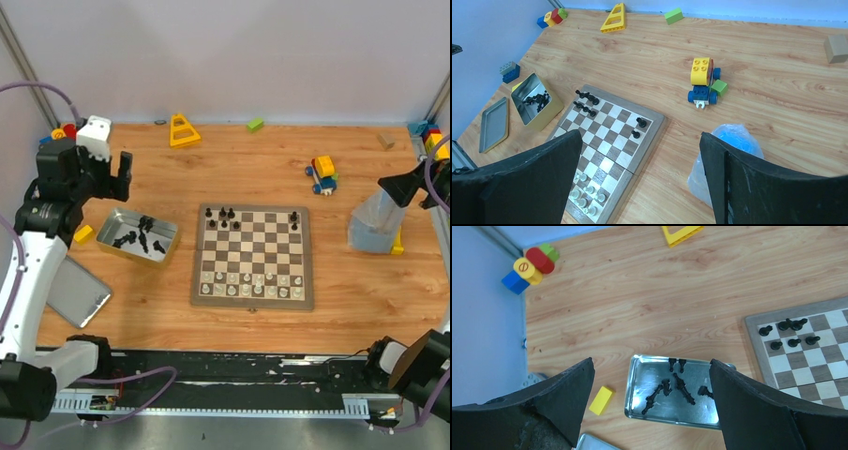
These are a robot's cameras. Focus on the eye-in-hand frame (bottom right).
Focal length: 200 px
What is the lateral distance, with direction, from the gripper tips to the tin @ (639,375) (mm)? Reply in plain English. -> With respect to the gripper tips, the lateral displacement of the tin @ (639,375) is 27mm left.
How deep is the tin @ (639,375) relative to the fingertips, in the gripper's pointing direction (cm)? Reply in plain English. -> In the pointing direction, the distance still to close between the jaws and the tin @ (639,375) is 12cm.
